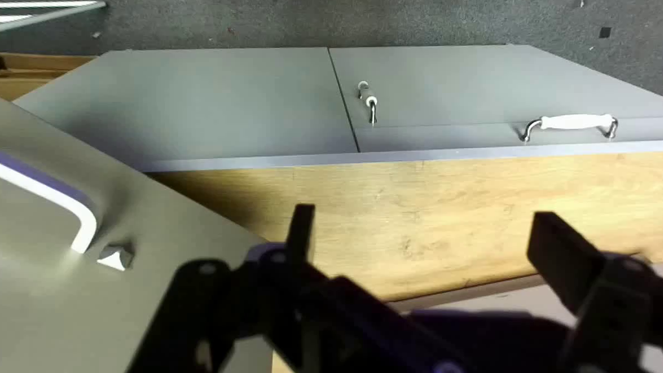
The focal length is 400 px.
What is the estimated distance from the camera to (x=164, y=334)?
0.292 ft

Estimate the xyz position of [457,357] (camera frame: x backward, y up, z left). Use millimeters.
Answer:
(-73, -31, -23)

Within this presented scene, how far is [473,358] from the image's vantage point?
0.269 feet

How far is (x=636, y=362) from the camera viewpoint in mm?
70

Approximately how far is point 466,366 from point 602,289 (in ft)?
0.156

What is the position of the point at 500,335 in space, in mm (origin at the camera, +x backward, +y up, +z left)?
(-90, -34, -38)

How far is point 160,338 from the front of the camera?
0.088m

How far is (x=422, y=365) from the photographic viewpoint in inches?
2.76

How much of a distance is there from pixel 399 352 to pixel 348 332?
0.042 ft

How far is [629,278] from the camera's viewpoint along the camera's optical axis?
10.8 centimetres

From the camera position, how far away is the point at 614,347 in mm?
75

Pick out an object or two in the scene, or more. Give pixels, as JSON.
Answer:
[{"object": "pale wood-grain countertop", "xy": [479, 190]}]

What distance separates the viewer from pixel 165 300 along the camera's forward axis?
10.2cm

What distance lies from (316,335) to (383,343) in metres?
0.019
